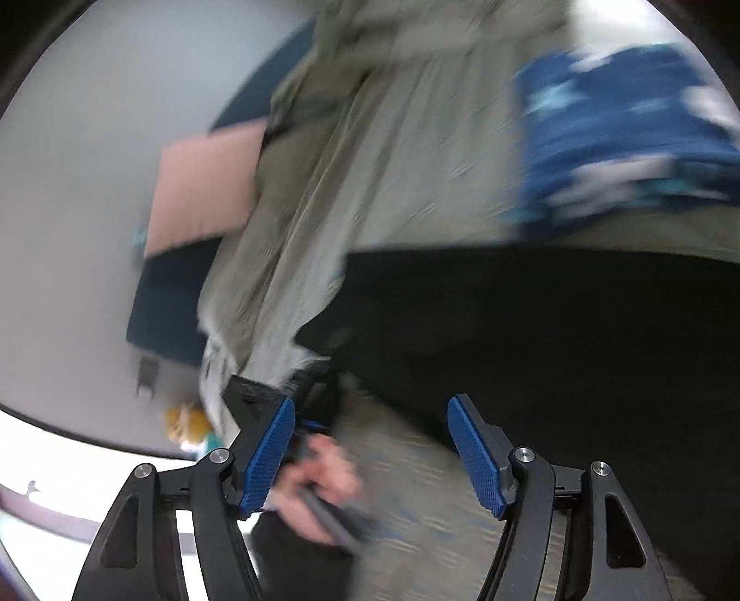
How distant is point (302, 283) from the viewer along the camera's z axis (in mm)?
508

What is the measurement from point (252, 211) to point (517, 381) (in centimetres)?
77.8

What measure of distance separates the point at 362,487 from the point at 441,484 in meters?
0.10

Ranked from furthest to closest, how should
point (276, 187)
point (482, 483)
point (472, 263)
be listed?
point (276, 187) > point (472, 263) > point (482, 483)

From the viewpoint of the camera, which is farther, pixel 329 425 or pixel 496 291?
pixel 329 425

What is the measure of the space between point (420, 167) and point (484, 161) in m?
0.11

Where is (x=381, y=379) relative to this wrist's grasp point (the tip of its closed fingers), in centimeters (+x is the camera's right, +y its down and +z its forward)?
(0.7, 2.2, 17.0)

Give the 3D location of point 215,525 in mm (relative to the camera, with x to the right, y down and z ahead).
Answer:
(-39, 50, 50)

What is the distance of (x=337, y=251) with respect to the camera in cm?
45.7

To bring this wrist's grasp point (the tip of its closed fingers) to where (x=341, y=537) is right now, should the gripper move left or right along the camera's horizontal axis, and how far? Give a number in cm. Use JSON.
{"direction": "left", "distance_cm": 3.3}

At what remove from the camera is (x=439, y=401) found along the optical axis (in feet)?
0.80

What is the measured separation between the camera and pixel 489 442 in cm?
8.6

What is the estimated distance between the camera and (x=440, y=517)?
0.690 feet

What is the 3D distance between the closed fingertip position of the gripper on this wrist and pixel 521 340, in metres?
0.14

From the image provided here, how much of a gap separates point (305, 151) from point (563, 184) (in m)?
0.64

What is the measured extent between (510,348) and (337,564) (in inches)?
10.74

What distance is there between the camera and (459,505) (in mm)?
205

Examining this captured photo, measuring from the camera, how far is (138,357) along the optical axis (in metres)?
0.84

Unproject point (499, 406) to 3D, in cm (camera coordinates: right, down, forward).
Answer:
(9.9, 6.5, 20.5)

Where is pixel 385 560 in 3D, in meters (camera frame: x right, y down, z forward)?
(0.012, 0.242, 0.219)

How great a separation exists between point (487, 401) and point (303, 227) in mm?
467

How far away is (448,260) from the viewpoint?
0.939 feet

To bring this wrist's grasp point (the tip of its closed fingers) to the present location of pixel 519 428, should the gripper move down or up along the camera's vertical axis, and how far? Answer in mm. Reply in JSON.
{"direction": "down", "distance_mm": 43}

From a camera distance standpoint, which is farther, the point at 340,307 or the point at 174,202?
the point at 174,202

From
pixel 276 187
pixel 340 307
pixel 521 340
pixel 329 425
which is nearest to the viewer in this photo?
pixel 521 340

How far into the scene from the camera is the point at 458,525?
0.20 metres

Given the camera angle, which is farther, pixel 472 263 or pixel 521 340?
pixel 472 263
